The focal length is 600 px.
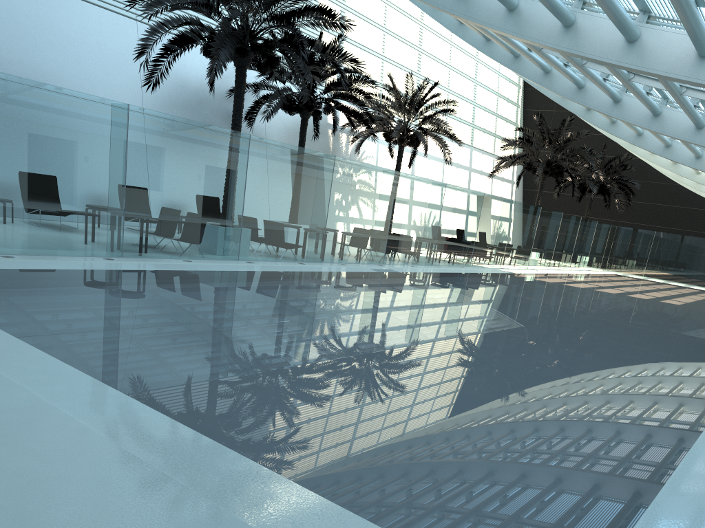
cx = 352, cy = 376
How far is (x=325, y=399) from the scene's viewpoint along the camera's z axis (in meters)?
5.09

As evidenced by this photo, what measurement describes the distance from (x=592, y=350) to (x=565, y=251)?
22.5 metres

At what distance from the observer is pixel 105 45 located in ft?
54.4

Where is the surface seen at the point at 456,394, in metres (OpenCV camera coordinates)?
(1.01, 0.19, 5.82)

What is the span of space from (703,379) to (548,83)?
31.2 feet

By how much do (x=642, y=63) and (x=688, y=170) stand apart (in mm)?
18414

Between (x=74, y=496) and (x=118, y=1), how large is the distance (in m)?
18.5

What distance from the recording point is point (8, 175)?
919 cm

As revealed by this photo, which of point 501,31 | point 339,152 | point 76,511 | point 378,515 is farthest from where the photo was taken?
point 339,152

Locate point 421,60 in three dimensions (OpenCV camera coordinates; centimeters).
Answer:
(334, -1540, 2928)

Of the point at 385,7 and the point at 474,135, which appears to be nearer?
the point at 385,7

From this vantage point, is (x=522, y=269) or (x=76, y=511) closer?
(x=76, y=511)

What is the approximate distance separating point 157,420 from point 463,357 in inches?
172

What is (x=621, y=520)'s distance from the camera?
3696 mm

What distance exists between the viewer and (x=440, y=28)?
100 ft

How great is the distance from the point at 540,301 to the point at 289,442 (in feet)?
39.9

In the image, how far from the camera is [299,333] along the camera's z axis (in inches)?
292

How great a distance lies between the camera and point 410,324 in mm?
9105

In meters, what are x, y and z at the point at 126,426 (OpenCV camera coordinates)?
(-1.47, 0.33, 3.91)

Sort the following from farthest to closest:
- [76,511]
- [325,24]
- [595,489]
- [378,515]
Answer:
1. [325,24]
2. [595,489]
3. [378,515]
4. [76,511]

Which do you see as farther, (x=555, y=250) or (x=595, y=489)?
(x=555, y=250)

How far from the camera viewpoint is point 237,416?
4.43 meters

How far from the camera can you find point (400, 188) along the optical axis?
17.4 metres
